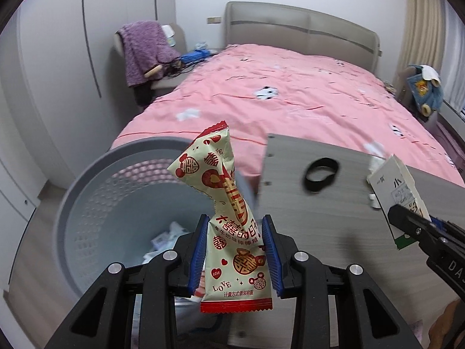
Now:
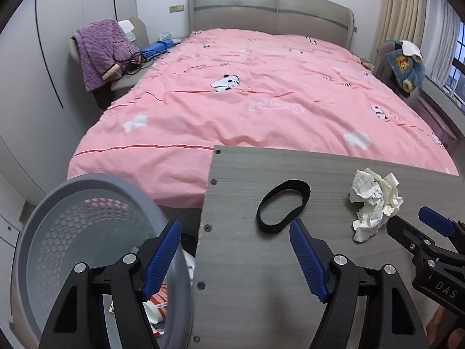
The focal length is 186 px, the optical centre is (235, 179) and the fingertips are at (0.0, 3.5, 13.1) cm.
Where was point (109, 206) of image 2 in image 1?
[164, 170]
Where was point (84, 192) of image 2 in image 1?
[145, 153]
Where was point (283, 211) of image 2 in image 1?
[323, 175]
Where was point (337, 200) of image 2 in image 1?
[359, 179]
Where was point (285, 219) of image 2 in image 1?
[323, 181]
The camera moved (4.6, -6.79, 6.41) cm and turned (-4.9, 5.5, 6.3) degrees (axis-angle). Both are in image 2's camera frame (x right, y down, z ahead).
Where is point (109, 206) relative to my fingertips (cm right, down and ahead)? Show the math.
Match in image 1: (164, 170)
Lens distortion: too large to triangulate
Depth: about 21.7 cm
Right of the camera: about -17.9 cm
Down from the camera: about 3.9 cm
From the fingertips = (right, down, depth) - fingertips = (-17.9, 3.9, 21.7) - (0.0, 3.5, 13.1) = (-17.9, 0.4, 8.6) cm
Between the fingers? no
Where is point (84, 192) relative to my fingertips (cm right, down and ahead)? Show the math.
Match in image 1: (145, 153)
Lens distortion: too large to triangulate
Depth: about 19.1 cm
Right of the camera: about -20.5 cm
Down from the camera: about 1.8 cm
From the fingertips = (right, down, depth) - fingertips = (-20.5, 1.8, 19.1) - (0.0, 3.5, 13.1) = (-20.5, -1.7, 6.0) cm
Between the fingers? no
